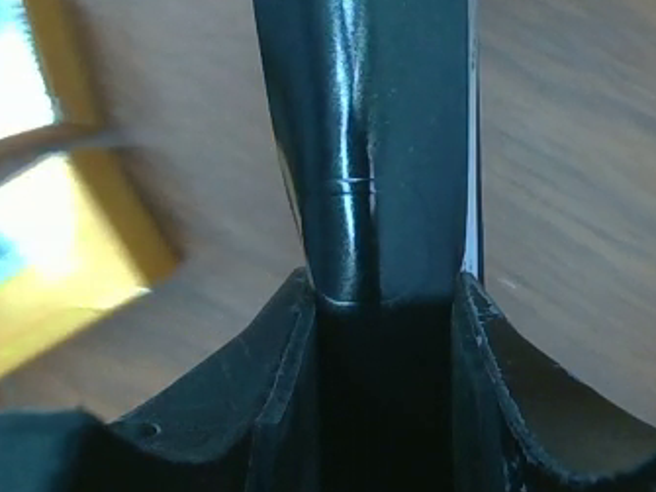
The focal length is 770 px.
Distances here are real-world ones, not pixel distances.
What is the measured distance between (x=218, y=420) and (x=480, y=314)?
0.05 metres

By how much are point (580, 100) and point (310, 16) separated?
0.530 feet

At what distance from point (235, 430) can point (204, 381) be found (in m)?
0.02

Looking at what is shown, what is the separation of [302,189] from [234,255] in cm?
14.6

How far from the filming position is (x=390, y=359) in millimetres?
123

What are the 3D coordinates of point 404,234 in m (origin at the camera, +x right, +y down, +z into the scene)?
(0.012, -0.002, 0.120)

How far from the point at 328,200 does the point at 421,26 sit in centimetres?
3.0

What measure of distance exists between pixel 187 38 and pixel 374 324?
0.546ft

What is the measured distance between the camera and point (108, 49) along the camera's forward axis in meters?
0.26

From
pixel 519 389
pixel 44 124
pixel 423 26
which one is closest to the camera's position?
pixel 519 389

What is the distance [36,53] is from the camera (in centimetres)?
22.3

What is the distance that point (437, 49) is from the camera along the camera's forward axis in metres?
0.12

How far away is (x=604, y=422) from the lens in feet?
0.25

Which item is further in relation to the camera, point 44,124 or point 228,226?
point 228,226

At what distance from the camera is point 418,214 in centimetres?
12.0

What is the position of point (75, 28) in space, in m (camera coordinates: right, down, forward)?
(-0.084, -0.072, 0.259)

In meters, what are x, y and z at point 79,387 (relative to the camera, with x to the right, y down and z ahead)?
(-0.084, 0.048, 0.274)

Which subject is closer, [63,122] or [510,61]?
[63,122]

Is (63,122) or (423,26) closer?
(423,26)

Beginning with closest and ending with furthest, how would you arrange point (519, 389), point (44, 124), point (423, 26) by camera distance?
point (519, 389) → point (423, 26) → point (44, 124)

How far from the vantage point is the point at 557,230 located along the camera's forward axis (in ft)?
0.84

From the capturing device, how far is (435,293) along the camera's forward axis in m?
0.12

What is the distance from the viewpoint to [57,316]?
0.755 ft
